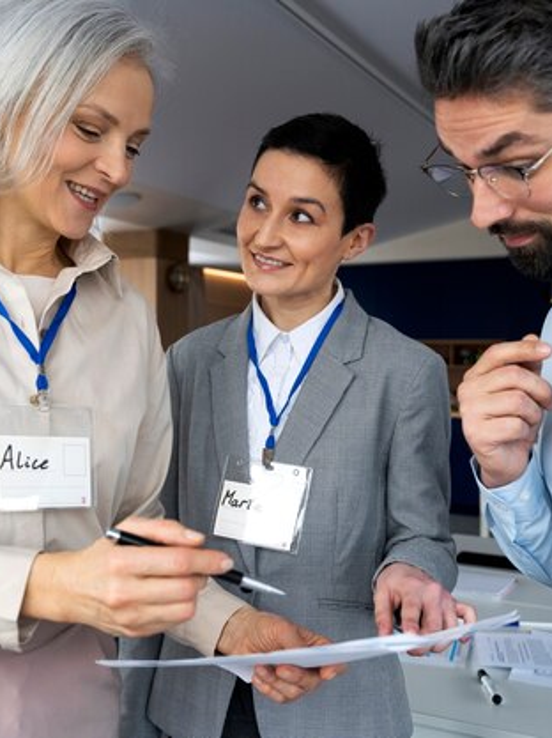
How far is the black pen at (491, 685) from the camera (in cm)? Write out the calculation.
Edges: (478, 669), (499, 705)
Physical size parallel to the image plane ≈ 11.2 cm
Size in pixels = √((499 − 478)² + (705 − 669)²) = 42 px
Focal length ≈ 840 px
Distance from the camera = focal length × physical size / size in pixels = 840 × 11.2 / 42 = 224.0 cm
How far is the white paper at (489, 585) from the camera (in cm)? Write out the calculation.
Edges: (457, 578), (515, 587)
Physical size parallel to the image plane ≈ 22.3 cm
Size in pixels = √((515 − 457)² + (587 − 578)²) = 59 px
Distance from the camera = focal length × physical size / size in pixels = 840 × 22.3 / 59 = 317.5 cm
